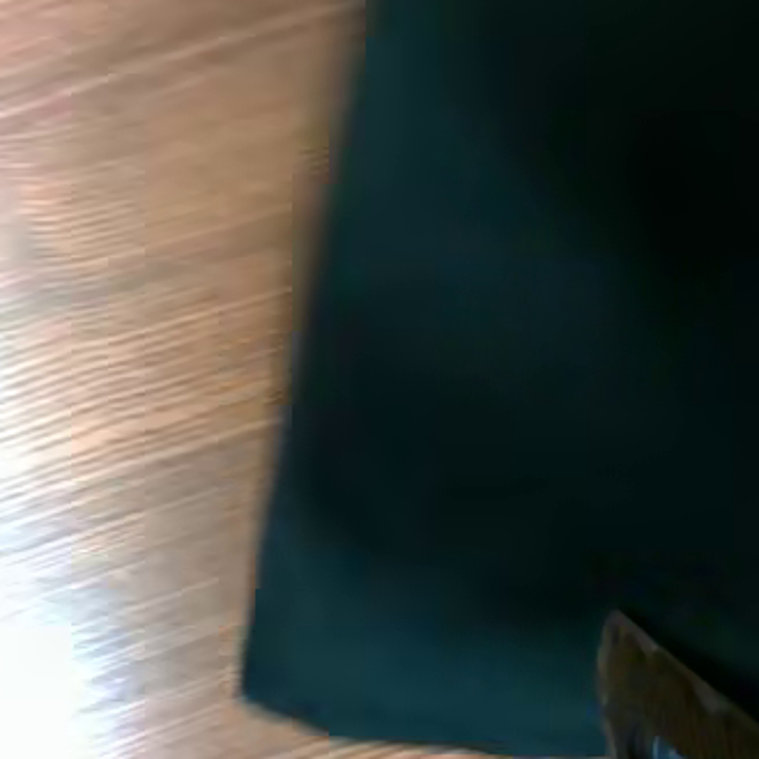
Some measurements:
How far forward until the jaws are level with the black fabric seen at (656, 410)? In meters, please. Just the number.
0.142
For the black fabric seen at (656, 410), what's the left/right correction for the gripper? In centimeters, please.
11.8 right
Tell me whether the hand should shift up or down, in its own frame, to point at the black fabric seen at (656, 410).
down
